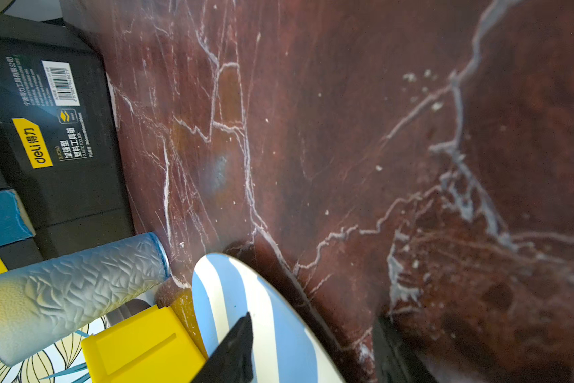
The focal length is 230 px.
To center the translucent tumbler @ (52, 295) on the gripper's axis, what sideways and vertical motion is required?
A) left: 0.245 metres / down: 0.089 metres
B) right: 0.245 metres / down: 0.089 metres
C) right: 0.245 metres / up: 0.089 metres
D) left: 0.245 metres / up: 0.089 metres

A

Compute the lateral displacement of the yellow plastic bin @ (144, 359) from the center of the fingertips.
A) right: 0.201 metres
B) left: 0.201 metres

B

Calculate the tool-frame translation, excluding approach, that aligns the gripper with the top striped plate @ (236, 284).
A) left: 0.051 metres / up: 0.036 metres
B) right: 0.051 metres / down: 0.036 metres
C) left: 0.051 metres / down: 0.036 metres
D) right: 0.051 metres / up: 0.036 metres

C

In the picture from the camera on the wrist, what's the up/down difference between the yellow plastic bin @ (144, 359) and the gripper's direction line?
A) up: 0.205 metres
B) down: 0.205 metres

B

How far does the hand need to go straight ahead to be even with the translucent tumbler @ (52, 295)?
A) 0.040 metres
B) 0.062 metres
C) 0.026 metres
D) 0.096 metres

D

